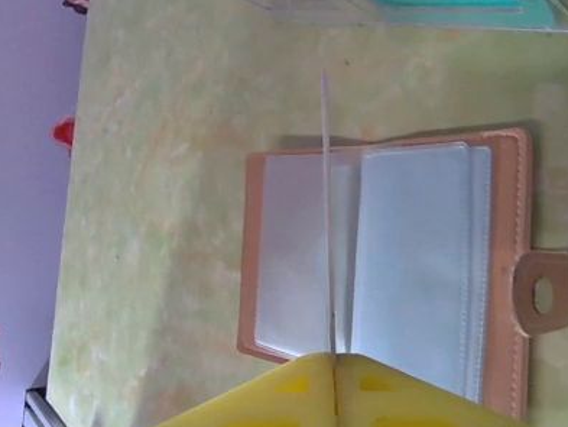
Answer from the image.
How much distance separates the camera from point (312, 9)?
11.5 inches from the camera.

Please give distance of point (9, 254) from point (343, 39).
It comes to 23.1 inches.

Let me know the depth of point (282, 167).
Estimated at 11.1 inches.

Report the depth value at point (9, 254).
28.2 inches from the camera.

please estimate depth for point (418, 226)
It's roughly 8.6 inches from the lens.

Which of these is closer to the viewer: point (194, 346) or point (288, 423)?
Going with point (288, 423).

